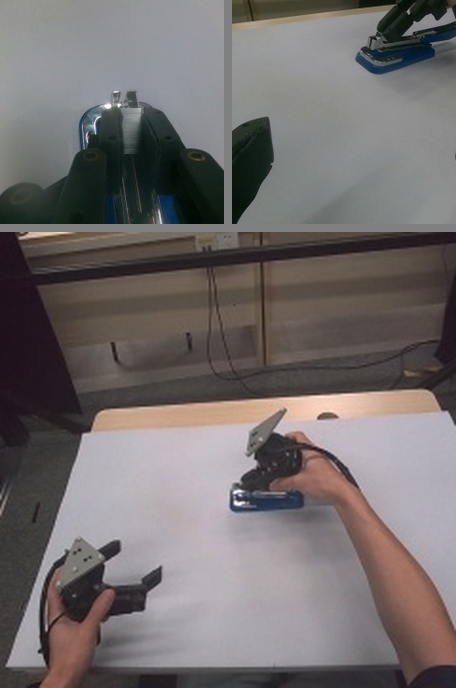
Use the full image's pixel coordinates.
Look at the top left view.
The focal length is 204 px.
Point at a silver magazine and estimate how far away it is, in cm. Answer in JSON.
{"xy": [130, 128], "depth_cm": 9.9}
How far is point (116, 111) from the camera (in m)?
0.100
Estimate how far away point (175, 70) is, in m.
0.174
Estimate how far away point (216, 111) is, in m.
0.160
